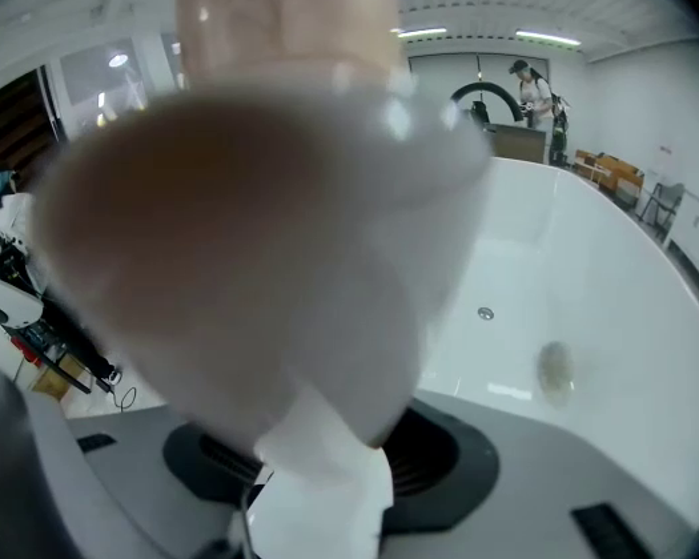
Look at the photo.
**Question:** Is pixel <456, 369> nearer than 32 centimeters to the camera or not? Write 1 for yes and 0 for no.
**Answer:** 0

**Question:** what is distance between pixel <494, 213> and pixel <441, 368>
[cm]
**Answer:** ~90.5 centimeters.

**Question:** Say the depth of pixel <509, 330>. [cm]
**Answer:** ~64.2 centimeters.

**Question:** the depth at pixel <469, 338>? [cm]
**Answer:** ~66.4 centimeters.

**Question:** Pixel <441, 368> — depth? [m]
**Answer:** ~0.603 meters.

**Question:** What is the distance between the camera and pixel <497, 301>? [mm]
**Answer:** ~751 millimeters.

